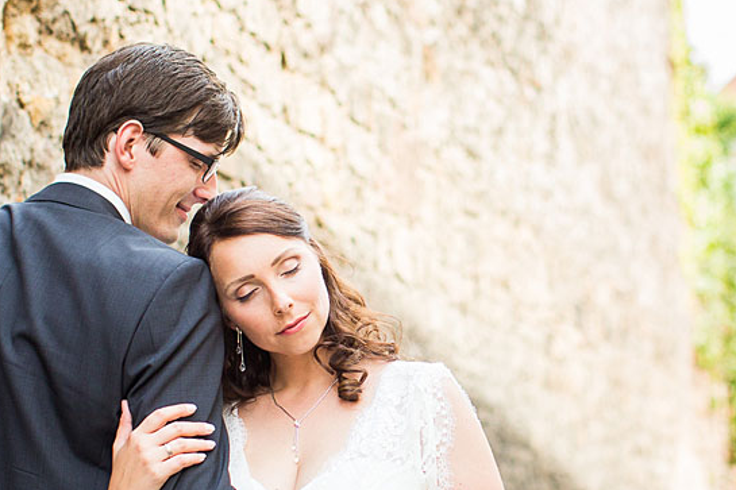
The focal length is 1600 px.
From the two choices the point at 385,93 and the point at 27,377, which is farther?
the point at 385,93

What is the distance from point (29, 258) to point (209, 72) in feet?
1.28

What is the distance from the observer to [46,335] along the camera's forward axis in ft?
7.05

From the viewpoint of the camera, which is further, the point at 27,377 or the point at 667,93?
the point at 667,93

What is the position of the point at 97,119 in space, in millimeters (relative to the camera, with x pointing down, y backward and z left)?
(-179, -2317, 384)

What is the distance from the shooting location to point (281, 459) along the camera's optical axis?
8.26ft

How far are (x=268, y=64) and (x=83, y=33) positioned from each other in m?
1.07

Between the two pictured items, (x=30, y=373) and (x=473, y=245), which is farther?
(x=473, y=245)

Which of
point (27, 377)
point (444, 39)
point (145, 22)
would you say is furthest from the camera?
point (444, 39)

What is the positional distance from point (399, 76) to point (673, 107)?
19.9 feet

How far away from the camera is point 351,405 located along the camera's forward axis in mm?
2568

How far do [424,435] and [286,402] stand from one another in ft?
0.80

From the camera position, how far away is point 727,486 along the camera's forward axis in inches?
537

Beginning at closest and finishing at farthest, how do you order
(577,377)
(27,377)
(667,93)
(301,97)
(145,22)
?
(27,377), (145,22), (301,97), (577,377), (667,93)

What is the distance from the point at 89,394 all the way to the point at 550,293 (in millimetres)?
5811

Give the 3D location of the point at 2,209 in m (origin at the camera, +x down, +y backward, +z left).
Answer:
(-0.05, -2.30, 0.52)

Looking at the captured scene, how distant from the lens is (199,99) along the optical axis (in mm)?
2318

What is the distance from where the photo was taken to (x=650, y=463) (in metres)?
10.2

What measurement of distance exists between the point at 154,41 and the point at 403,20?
2.04 m

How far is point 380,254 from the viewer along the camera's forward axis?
5547 mm

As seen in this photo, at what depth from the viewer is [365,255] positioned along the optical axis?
541cm

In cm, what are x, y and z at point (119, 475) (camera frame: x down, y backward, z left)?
(30, -211, 32)

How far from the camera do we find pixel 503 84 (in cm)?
722
